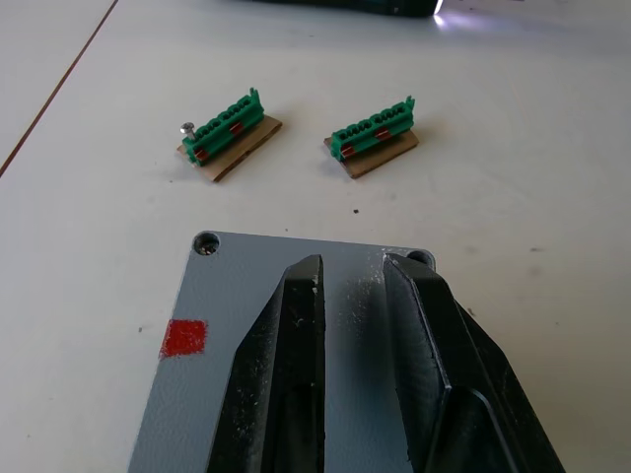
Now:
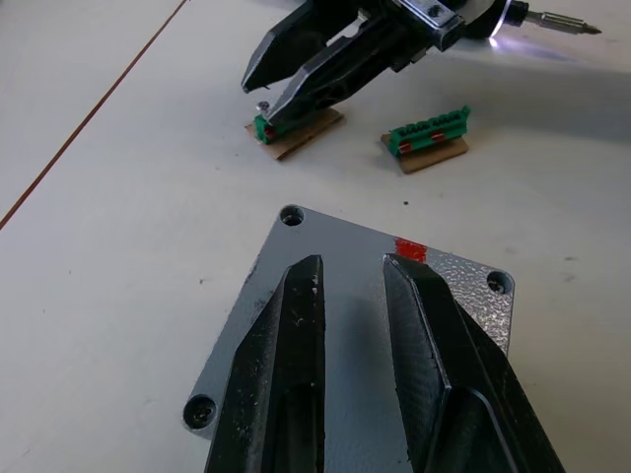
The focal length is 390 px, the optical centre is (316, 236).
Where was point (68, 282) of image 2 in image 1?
out of view
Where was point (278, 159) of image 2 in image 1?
[214, 180]
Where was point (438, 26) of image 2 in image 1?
moved
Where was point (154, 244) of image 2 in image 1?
[84, 296]
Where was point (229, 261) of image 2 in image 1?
[167, 304]
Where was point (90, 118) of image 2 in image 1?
[8, 162]
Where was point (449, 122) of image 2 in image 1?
[393, 117]
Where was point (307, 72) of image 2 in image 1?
moved
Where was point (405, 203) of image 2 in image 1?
[355, 211]
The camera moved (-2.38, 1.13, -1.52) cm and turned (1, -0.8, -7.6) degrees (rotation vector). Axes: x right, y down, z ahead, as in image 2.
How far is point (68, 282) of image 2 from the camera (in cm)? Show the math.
In image 1: out of view, so can't triangulate
Depth by eye ≈ 16.8 cm
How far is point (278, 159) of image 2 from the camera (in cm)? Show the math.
In image 1: (214, 180)
Lens distortion: small
With the camera's turn undone = (214, 180) rotated by (-1, 0.8, 7.6) degrees = (228, 175)
Parallax in x = 228 − 278 = -50 px
Pixels from centre = 228 − 316 = -88 px
Depth = (focal length × move right − pixels from centre × move ahead) ÷ parallax = (390 × (-2.38) − (-88) × (-1.52)) ÷ (-50) = (-928.2 − 133.76) ÷ (-50) = -1061.96 ÷ (-50) = 21.2 cm
